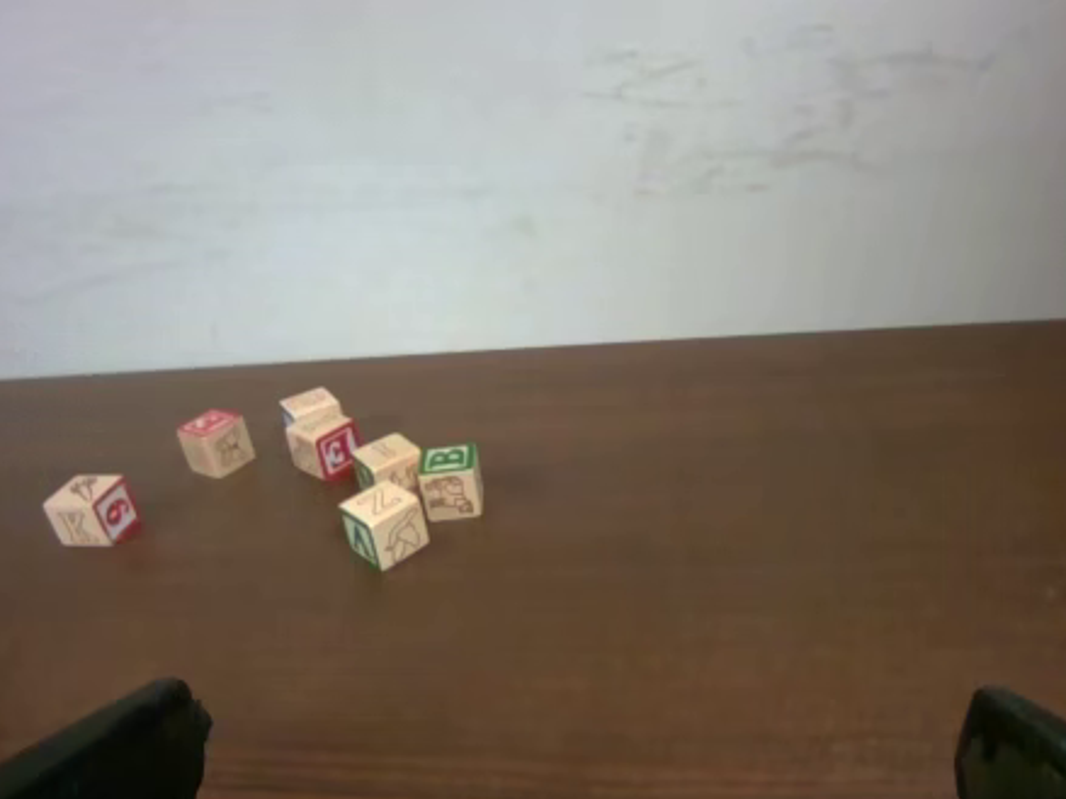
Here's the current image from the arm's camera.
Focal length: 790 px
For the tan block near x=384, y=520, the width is 4.1 cm.
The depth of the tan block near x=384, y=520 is 39.0 cm.
